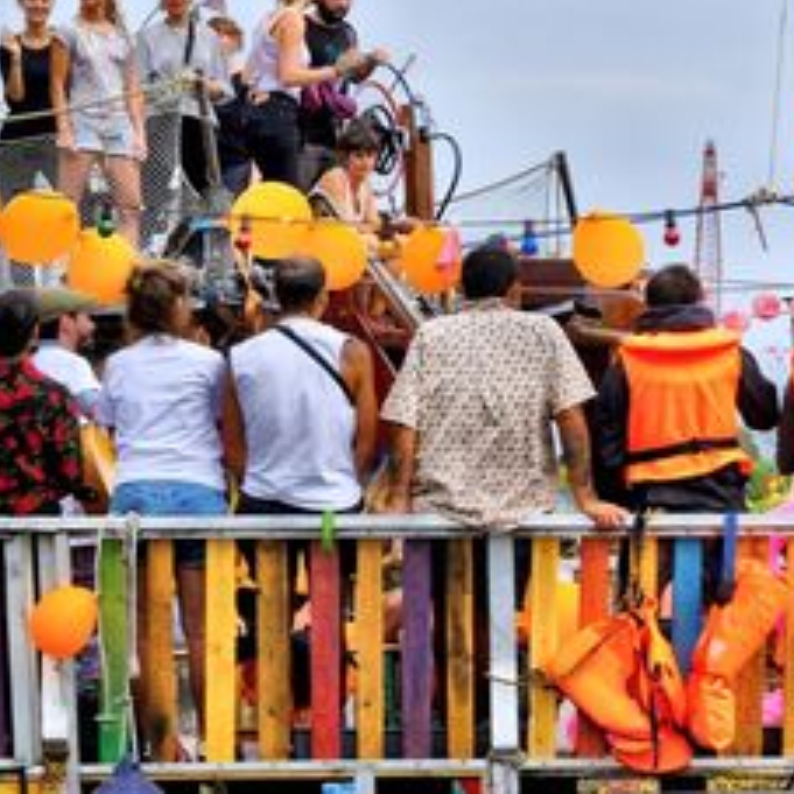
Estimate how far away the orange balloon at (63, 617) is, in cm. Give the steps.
Opposite edges: (63, 584), (63, 660)
Actual size ≈ 25.6 cm
Apparent size = 660 − 584 = 76 px
Focal length ≈ 4160 px
Distance = focal length × actual size ÷ apparent size = 4160 × 25.6 ÷ 76 = 1401.3 cm
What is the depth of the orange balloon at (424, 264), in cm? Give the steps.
Opposite edges: (429, 223), (429, 295)
Actual size ≈ 34.7 cm
Apparent size = 295 − 223 = 72 px
Distance = focal length × actual size ÷ apparent size = 4160 × 34.7 ÷ 72 = 2004.9 cm
